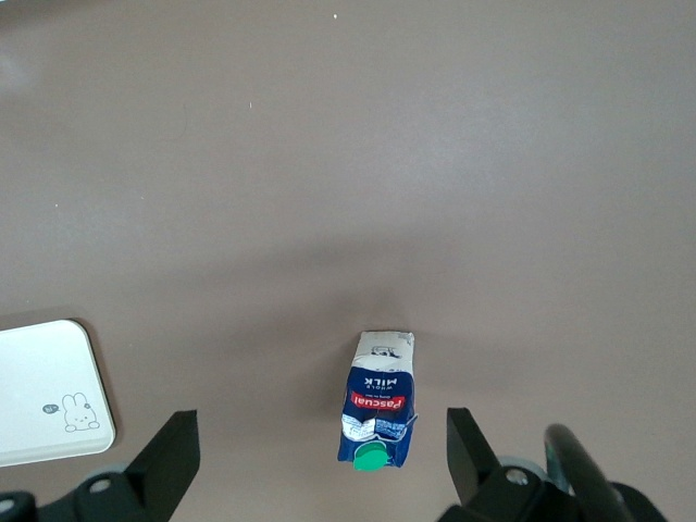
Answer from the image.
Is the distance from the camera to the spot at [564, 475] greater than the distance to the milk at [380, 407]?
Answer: no
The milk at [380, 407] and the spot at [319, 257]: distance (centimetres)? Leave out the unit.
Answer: 23.4
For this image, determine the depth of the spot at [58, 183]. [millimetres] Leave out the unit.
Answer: 607
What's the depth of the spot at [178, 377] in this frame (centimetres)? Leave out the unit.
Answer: 63.8
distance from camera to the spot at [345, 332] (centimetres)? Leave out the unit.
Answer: 60.0
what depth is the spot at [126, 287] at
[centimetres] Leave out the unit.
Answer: 62.2
